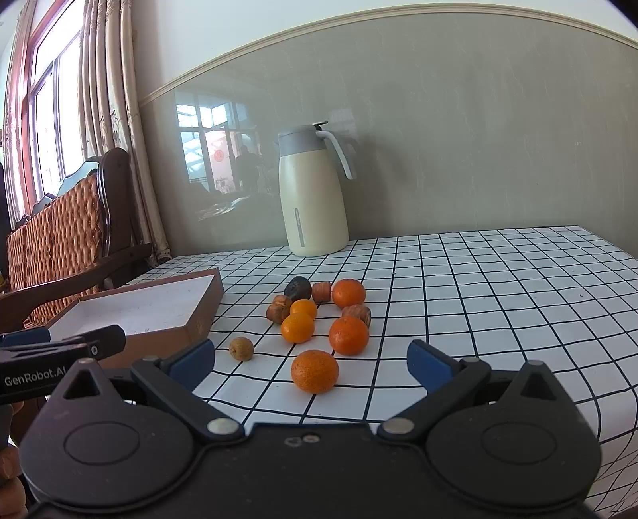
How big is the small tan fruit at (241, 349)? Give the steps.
Actual size ≈ 2.6 cm
Opposite edges: (241, 336), (241, 361)
Size in the image = 361 - 336 = 25 px
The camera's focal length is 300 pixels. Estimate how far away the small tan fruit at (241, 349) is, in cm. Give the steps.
Distance = focal length * actual size / size in the image = 300 * 2.6 / 25 = 31.2 cm
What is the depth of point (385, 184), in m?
0.659
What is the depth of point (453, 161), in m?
0.590
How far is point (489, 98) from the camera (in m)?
0.508
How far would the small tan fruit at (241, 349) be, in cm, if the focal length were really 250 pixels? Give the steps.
Distance = focal length * actual size / size in the image = 250 * 2.6 / 25 = 26.0 cm
